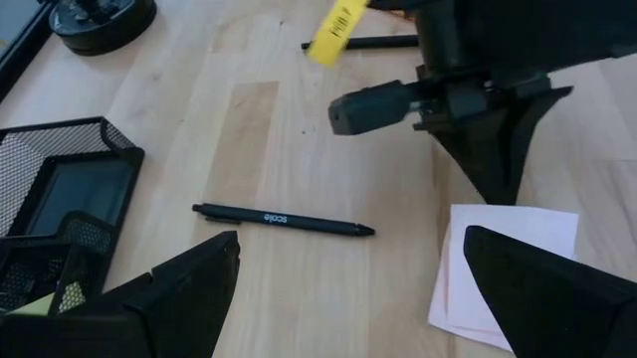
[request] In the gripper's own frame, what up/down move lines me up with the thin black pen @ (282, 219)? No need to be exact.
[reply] 5 cm down
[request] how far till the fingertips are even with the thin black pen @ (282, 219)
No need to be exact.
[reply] About 12 cm
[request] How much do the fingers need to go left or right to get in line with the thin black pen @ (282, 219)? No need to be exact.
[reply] 4 cm left
